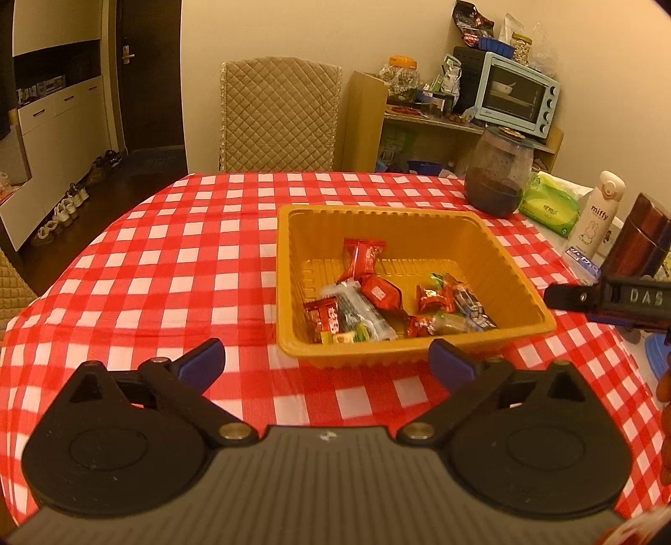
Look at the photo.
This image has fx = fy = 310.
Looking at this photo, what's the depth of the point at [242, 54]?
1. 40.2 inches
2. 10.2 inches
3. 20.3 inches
1.
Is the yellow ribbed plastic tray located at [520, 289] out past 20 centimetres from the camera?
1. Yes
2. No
1.
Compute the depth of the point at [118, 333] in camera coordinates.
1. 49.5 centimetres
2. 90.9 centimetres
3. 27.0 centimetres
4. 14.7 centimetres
3.
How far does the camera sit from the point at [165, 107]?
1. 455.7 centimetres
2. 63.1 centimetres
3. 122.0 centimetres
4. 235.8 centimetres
4.
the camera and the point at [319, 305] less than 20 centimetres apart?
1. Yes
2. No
2.
